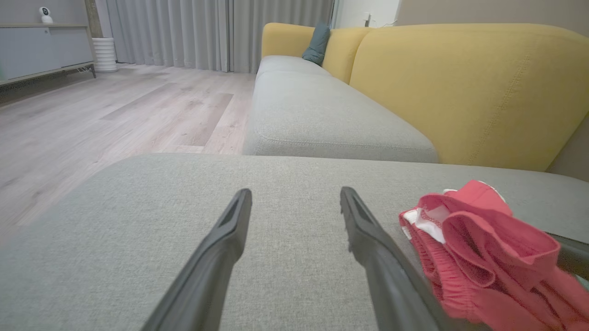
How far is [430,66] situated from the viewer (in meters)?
0.77

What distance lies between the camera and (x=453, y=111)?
2.169 feet

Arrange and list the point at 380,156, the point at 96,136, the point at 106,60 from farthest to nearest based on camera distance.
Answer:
the point at 106,60 → the point at 96,136 → the point at 380,156

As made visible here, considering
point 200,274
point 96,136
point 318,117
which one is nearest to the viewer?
point 200,274

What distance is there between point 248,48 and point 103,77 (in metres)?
1.88

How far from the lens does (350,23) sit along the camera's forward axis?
7.931ft

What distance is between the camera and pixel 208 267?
0.223 feet

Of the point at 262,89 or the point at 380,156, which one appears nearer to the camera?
the point at 380,156

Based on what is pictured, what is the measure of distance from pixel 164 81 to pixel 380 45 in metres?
2.32

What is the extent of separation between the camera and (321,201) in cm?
29.6

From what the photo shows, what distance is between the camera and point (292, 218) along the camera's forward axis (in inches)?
10.40

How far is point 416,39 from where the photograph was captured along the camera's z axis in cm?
86.6

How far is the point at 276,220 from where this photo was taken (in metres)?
0.26

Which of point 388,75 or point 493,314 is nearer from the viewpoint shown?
point 493,314

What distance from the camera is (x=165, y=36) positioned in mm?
3090

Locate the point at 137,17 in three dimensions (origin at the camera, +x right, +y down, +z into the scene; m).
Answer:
(-2.137, -2.157, 2.936)

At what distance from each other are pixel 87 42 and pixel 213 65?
1517 millimetres

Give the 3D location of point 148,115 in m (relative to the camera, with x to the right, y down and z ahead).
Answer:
(-1.008, -0.421, 1.535)

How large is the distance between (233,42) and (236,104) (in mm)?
1851

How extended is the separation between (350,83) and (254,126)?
1.11m

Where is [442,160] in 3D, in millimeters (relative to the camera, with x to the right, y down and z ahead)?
(462, -49, 692)

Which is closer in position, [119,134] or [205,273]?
[205,273]

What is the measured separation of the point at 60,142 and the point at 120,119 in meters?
0.39
